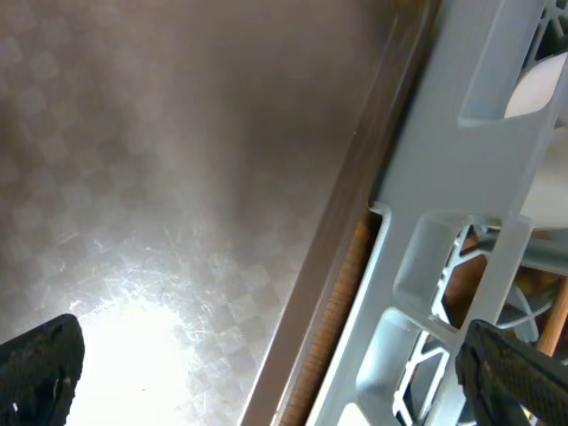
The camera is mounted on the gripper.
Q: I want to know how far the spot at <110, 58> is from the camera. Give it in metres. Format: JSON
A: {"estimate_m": 0.184}
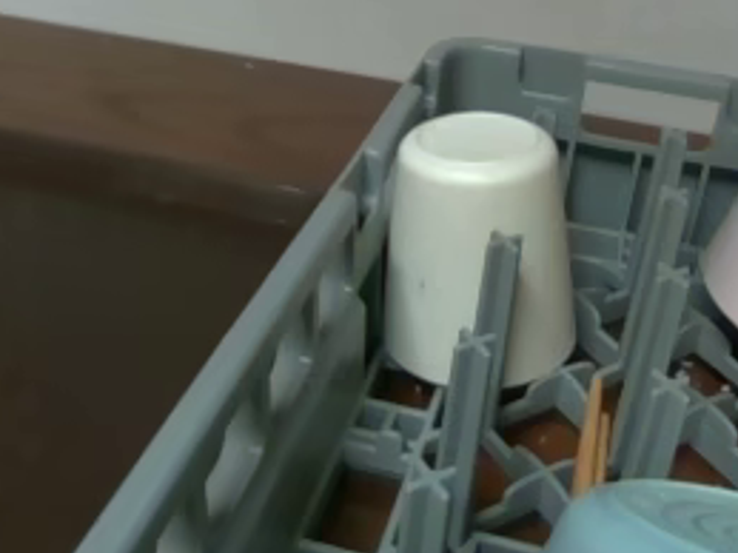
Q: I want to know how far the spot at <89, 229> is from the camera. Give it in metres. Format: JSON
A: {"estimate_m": 0.453}
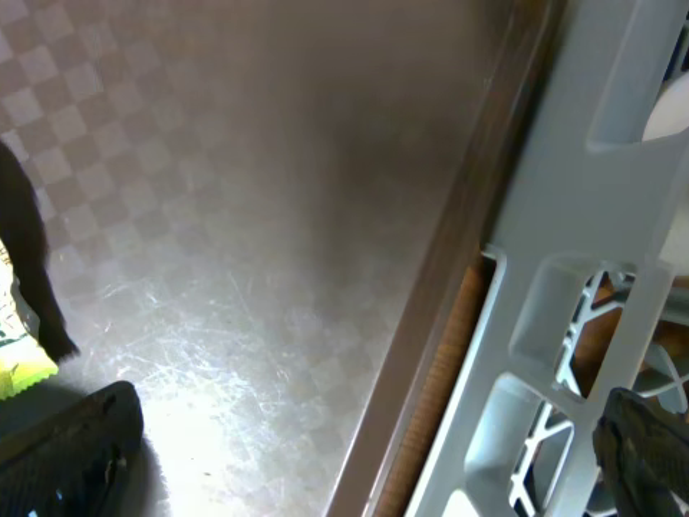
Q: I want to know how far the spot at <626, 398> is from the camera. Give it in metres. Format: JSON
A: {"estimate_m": 0.087}
